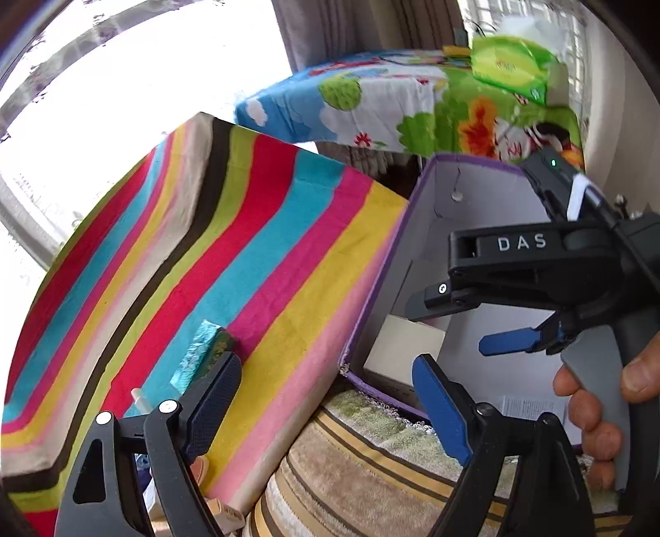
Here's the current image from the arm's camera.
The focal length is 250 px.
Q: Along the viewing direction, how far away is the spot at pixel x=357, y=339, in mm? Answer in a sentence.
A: Seen from the camera, the spot at pixel x=357, y=339 lies at a depth of 188mm.
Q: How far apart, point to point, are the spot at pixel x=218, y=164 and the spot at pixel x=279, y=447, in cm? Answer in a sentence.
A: The direct distance between the spot at pixel x=218, y=164 and the spot at pixel x=279, y=447 works out to 38.5cm.
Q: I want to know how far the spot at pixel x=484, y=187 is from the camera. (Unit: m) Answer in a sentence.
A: The camera sees the spot at pixel x=484, y=187 at a depth of 0.301m.
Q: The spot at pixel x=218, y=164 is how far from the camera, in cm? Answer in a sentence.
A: The distance between the lens and the spot at pixel x=218, y=164 is 34.3cm.
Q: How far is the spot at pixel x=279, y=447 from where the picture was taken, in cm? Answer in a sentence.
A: Looking through the camera, the spot at pixel x=279, y=447 is about 15.9cm away.
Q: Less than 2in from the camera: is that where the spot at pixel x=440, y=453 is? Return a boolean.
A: False
